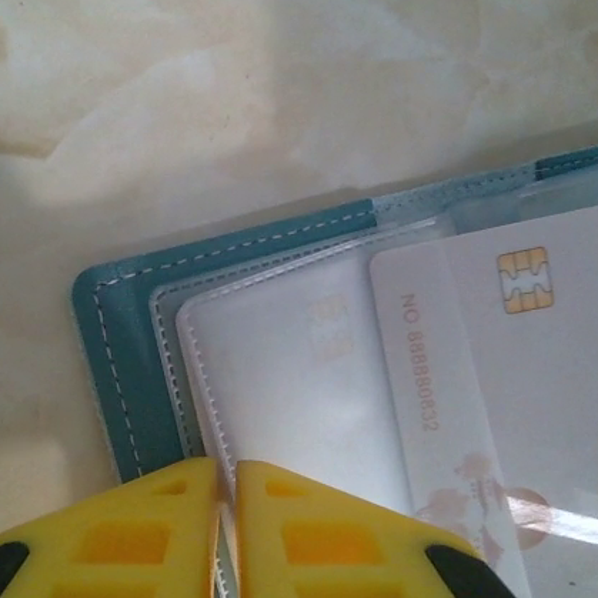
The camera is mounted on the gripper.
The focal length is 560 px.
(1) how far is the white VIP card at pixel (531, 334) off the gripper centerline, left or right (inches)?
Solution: Right by 2.3 inches
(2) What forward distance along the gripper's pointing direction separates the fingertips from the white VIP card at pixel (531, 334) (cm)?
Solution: Approx. 2.3 centimetres
